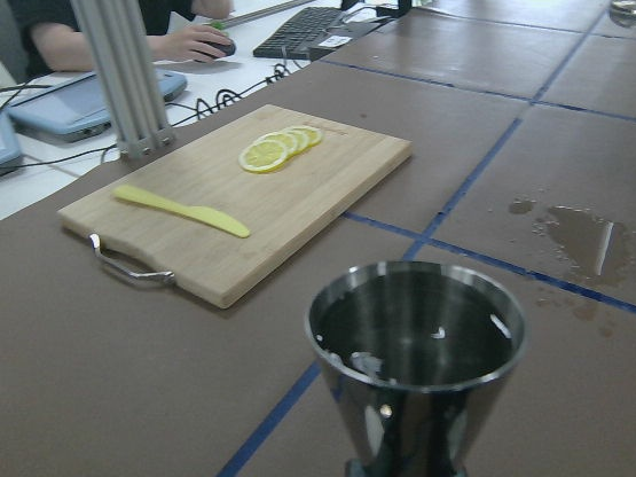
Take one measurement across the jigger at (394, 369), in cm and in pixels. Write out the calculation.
True span ≈ 3.6 cm
Endpoints: (322, 369), (510, 369)
Span in the image = 510 − 322 = 188 px
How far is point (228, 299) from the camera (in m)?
0.44
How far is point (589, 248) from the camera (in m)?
0.51
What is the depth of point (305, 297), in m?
0.46
